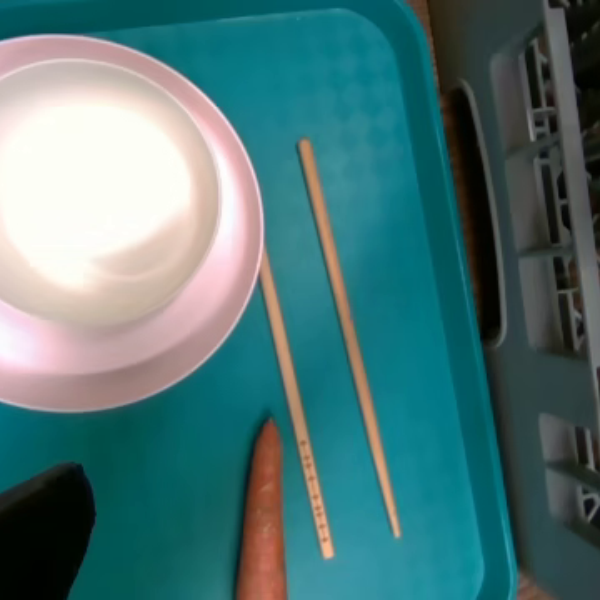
Give the vertical distance between the gripper's pointing direction and the white bowl at (77, 180) in the hand-mounted camera view. Use a full sentence.

Measured in the wrist cam image, the white bowl at (77, 180)'s vertical distance from the end effector's aim line is 0.5 cm up.

tcp to the white bowl at (77, 180) along the approach axis, how far
Use a full sentence.

The remaining forward travel before the fingers are even with the white bowl at (77, 180) is 21.0 cm.

Relative to the gripper, how far over to the left or right is the plate at (37, 364)? Use a full sentence.

The TCP must translate sideways to align with the plate at (37, 364), by 16.2 cm to the left.

To line the hand up with the carrot at (262, 567), how far left or right, and how far up or down? Use a full sentence.

Aiming the tool tip at the carrot at (262, 567) without moving forward requires 4.7 cm to the left and 18.4 cm down.

Need the left-right offset of the white bowl at (77, 180) wrt the fingertips. Use a full sentence.

The lateral shift required before the jaws line up with the white bowl at (77, 180) is 14.3 cm to the left.

how much further forward from fingertips to the plate at (37, 364)
Use a full sentence.

To be level with the plate at (37, 364), the gripper must still advance 16.5 cm.

How far must you still advance to be level with the carrot at (262, 567)? Use a full sentence.

Projected onto the approach axis, the distance from the fingertips to the carrot at (262, 567) comes to 12.7 cm.

